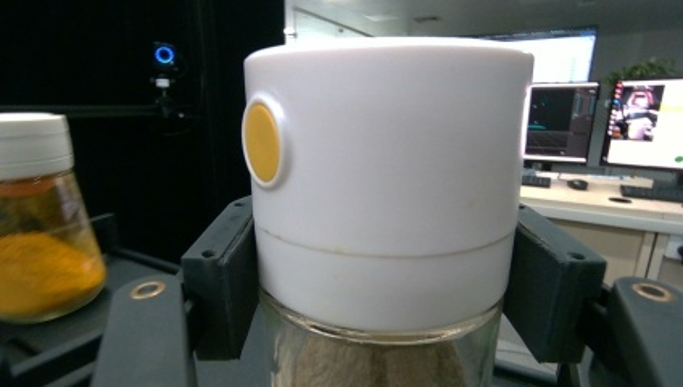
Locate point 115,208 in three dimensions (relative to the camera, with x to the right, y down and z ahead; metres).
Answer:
(-0.718, 0.049, 1.107)

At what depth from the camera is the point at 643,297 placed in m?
0.061

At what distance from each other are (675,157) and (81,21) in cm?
187.8

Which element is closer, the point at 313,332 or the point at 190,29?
the point at 313,332

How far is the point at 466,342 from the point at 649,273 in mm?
1334

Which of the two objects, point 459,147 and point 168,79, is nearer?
point 459,147

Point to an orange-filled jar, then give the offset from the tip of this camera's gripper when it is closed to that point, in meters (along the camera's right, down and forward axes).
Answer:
(44, 234), offset (-0.179, 0.017, 0.086)

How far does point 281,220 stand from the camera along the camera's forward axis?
0.216 ft

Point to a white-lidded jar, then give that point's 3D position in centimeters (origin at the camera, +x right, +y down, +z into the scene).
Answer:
(387,184), at (0.7, -0.1, 5.6)

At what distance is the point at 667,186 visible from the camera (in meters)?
1.298

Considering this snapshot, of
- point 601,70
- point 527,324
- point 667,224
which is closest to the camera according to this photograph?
point 527,324

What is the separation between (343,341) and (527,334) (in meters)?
0.043

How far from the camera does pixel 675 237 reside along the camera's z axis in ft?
3.234

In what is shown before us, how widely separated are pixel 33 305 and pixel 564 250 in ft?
0.872

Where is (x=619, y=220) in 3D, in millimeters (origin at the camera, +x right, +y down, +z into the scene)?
(837, 80, 1046)

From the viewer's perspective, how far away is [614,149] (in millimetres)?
1288

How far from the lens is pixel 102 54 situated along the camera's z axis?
100.2cm

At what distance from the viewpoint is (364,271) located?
6.1 cm

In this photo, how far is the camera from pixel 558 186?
54.78 inches
